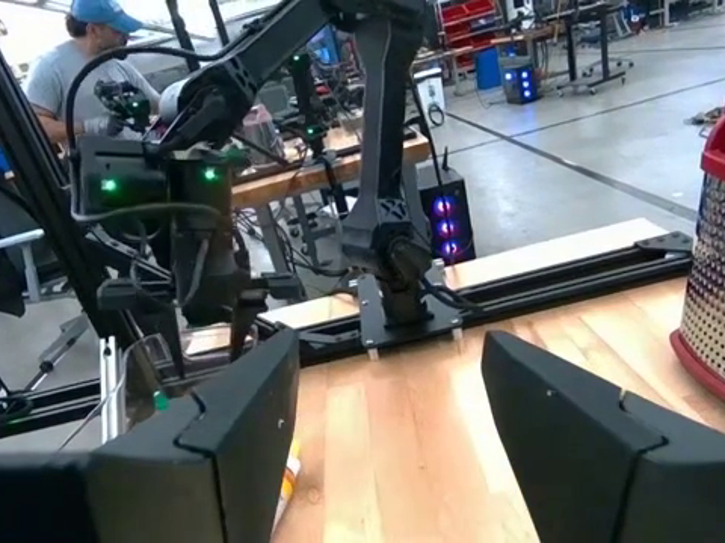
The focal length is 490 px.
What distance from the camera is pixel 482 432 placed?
0.46 metres

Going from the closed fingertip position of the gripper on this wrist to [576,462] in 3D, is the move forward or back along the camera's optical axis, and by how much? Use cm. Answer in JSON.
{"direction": "back", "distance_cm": 3.8}

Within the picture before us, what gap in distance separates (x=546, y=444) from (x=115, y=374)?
609 mm

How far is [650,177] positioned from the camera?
300.4 cm

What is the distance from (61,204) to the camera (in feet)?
1.77

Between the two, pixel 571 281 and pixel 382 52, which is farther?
pixel 571 281

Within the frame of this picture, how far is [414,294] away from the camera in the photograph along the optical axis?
610 millimetres

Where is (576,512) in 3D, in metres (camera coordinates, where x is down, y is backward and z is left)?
(0.035, -0.072, -0.031)

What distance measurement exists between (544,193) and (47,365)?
318.6cm

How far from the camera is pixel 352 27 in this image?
1.711 feet

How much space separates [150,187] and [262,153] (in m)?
1.53

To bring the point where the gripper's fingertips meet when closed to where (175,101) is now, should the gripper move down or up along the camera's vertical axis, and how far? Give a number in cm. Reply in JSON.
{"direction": "up", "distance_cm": 16.7}

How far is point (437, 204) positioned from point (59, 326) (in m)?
2.64

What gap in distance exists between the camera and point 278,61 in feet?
1.49

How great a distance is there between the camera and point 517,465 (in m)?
0.09

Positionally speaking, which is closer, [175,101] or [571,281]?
[175,101]

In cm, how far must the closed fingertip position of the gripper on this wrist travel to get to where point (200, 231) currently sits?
35.2

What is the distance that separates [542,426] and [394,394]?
1.545 ft

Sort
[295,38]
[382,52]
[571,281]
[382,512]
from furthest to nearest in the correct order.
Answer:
1. [571,281]
2. [382,52]
3. [295,38]
4. [382,512]

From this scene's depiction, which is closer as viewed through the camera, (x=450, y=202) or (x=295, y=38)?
(x=295, y=38)

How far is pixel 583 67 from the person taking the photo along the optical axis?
5501mm

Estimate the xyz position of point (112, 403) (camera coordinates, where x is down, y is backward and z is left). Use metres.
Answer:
(0.156, -0.571, 0.296)

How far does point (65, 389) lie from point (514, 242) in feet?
7.85

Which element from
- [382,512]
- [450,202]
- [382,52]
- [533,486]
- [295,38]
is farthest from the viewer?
[450,202]

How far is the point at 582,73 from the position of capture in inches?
217.11

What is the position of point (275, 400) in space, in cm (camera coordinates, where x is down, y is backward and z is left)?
(2.2, -8.4, 1.5)

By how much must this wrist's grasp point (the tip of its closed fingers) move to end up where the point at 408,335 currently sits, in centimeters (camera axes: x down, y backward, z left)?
(6.0, -49.1, -4.8)
